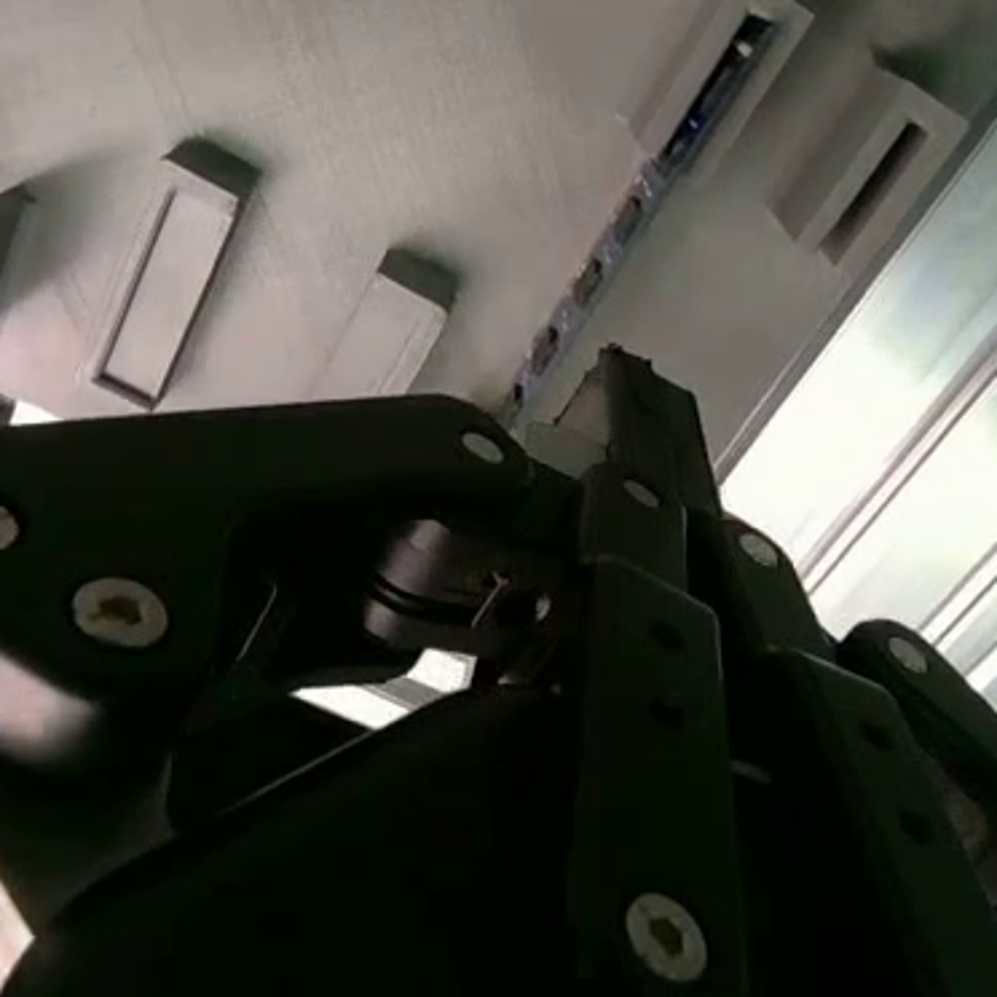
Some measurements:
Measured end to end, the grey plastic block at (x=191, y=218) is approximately 5.8 centimeters.
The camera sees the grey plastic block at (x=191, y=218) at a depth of 21.5 centimeters.
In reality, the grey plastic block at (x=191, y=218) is 1.7 centimeters wide.
